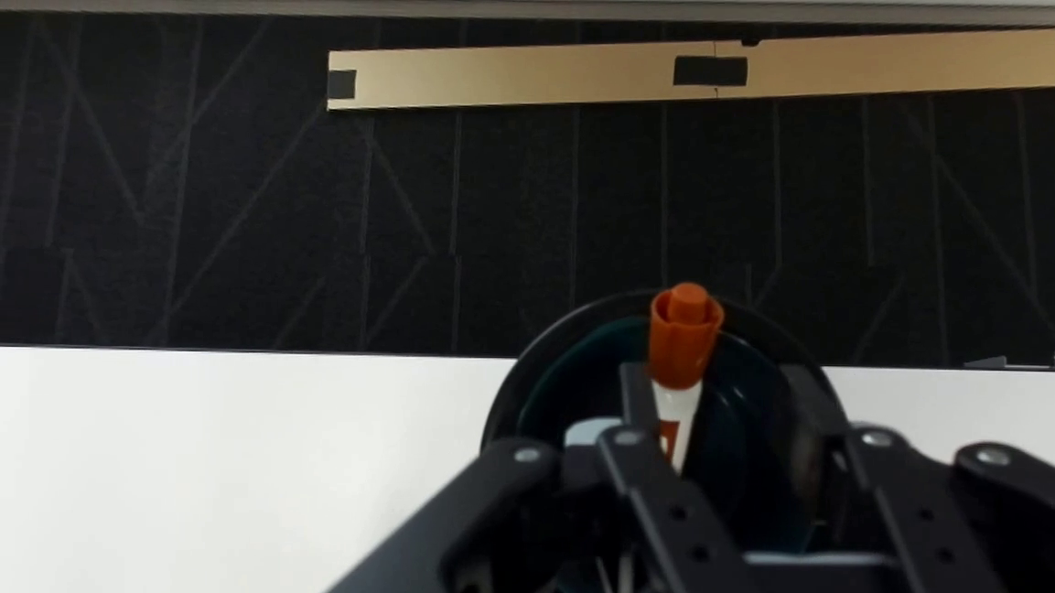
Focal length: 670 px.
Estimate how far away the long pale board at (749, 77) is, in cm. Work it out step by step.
Real span: about 9.2 cm
Edges: (749, 45), (750, 97)
Span in the image = sqrt((750 - 749)^2 + (97 - 45)^2) = 52 px
Depth = focal length * real span / span in the image = 670 * 9.2 / 52 = 118.5 cm
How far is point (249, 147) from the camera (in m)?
1.108
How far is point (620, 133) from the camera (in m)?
1.112
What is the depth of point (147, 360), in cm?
28.2
